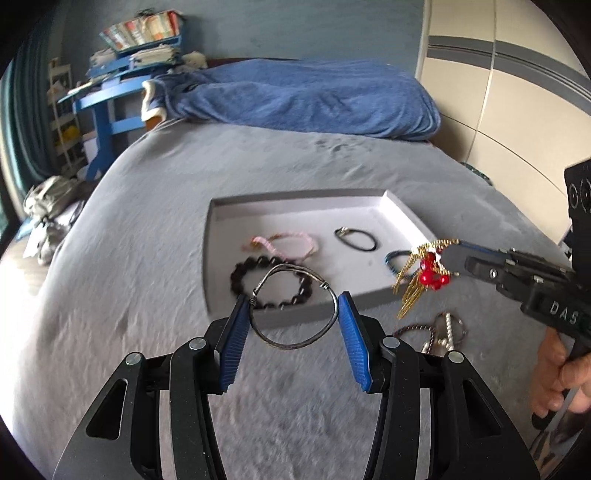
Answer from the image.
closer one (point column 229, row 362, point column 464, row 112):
point column 229, row 362
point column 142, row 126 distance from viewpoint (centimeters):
122
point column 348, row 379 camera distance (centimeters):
17
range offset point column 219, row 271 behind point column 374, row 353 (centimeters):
17
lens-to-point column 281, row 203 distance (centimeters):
33
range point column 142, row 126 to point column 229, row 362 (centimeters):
183
